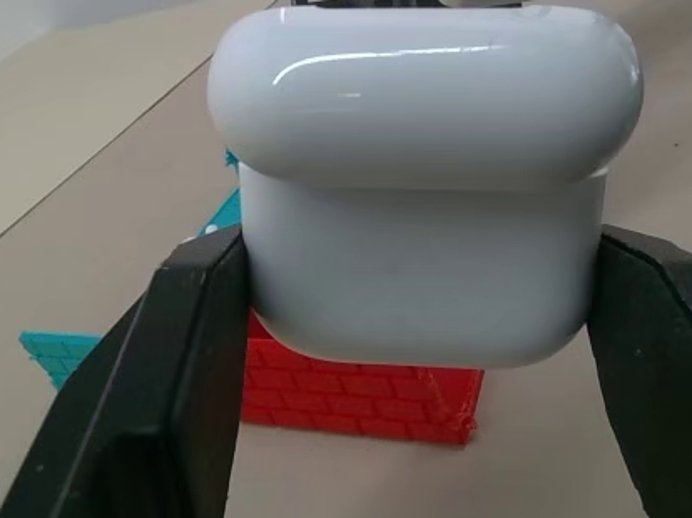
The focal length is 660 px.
how about the spot at x=124, y=361, is it farther than 10 centimetres from the camera Answer: No
Estimate depth: the spot at x=20, y=293. Answer: Roughly 31.0 centimetres
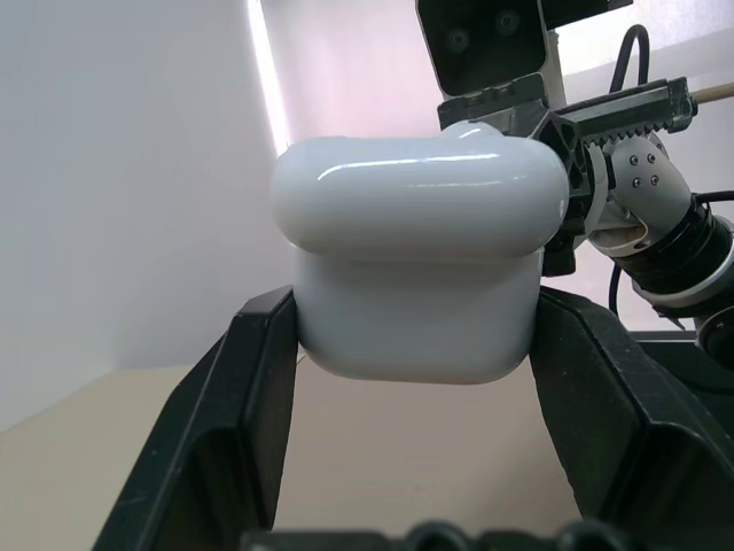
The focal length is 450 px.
how about the spot at x=608, y=226, is it farther than 40 centimetres from the camera Answer: No
Estimate depth: the spot at x=442, y=239. Answer: Roughly 7.4 centimetres
